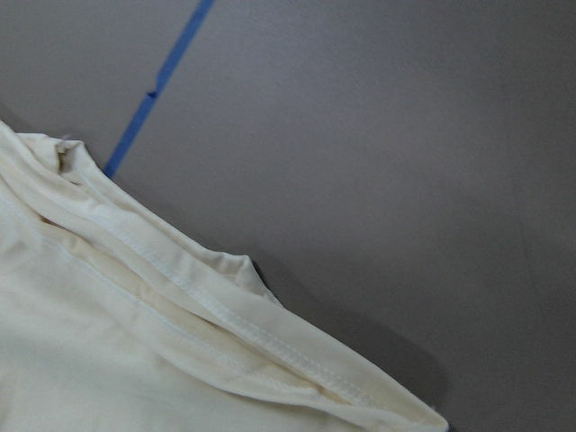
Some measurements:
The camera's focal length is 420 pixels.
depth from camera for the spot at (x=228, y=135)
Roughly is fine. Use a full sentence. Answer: The z-distance from the camera to the spot at (x=228, y=135) is 24 centimeters.
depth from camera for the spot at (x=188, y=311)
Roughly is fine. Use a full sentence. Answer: The z-distance from the camera to the spot at (x=188, y=311) is 23 centimeters.
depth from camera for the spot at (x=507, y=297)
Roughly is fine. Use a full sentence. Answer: The z-distance from the camera to the spot at (x=507, y=297) is 18 centimeters.
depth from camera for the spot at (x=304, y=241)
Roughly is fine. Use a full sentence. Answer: The z-distance from the camera to the spot at (x=304, y=241) is 22 centimeters.
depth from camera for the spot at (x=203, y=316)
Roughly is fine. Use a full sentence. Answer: The z-distance from the camera to the spot at (x=203, y=316) is 22 centimeters.
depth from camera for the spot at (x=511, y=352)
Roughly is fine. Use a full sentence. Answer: The z-distance from the camera to the spot at (x=511, y=352) is 18 centimeters.
